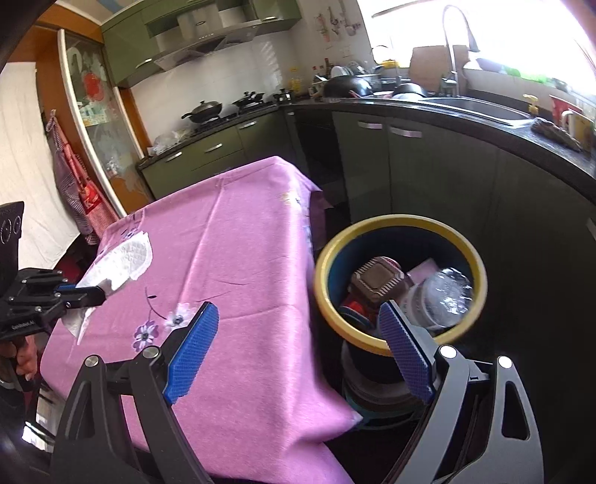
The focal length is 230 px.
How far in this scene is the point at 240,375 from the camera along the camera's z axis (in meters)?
0.167

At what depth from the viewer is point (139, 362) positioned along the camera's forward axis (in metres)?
0.059

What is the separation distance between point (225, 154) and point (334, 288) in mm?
1694

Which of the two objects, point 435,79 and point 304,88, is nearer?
point 435,79

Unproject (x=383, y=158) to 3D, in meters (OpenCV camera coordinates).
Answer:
(0.305, -0.297, 0.738)

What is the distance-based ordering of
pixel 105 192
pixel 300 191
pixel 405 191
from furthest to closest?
1. pixel 105 192
2. pixel 405 191
3. pixel 300 191

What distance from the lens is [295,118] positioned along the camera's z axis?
4.761 ft

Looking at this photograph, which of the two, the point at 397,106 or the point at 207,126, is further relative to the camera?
the point at 207,126

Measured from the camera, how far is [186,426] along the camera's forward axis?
131mm

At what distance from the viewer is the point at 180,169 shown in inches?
64.13

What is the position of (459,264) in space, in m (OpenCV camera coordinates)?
(0.237, 0.031, 0.275)

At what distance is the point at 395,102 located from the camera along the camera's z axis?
58.2 cm

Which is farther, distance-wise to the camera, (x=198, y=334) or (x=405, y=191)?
(x=405, y=191)

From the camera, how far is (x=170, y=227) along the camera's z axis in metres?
0.443

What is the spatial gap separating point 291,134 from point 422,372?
1.881 meters

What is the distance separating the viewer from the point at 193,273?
0.970 ft

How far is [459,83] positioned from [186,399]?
1.189m

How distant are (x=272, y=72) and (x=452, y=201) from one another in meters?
2.163

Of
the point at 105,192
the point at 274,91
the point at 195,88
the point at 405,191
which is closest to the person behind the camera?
the point at 405,191

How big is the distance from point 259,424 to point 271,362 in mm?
56

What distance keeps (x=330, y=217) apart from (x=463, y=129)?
115.4 cm

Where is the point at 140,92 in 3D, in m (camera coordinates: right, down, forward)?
(-1.538, -1.489, 1.488)

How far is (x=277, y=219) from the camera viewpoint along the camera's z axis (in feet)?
1.131
